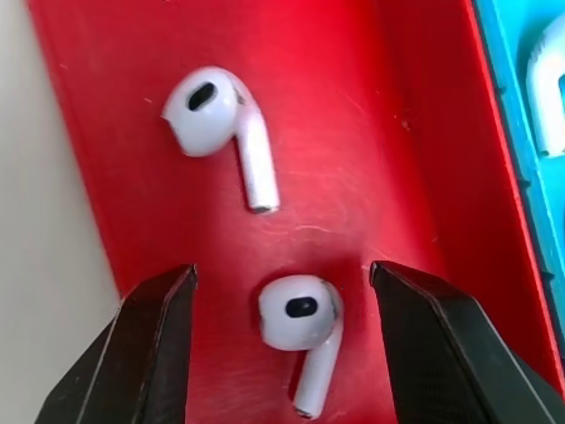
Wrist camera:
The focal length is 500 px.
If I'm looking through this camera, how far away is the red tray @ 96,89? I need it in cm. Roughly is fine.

That's 10 centimetres.

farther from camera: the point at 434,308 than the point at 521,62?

No

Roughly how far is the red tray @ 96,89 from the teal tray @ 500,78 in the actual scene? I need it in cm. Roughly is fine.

It's about 8 centimetres.

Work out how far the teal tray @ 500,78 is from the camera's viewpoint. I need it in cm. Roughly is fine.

The teal tray @ 500,78 sits about 10 centimetres away.

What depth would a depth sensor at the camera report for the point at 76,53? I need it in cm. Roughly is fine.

Maybe 10 centimetres.

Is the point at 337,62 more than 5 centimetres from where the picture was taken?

Yes

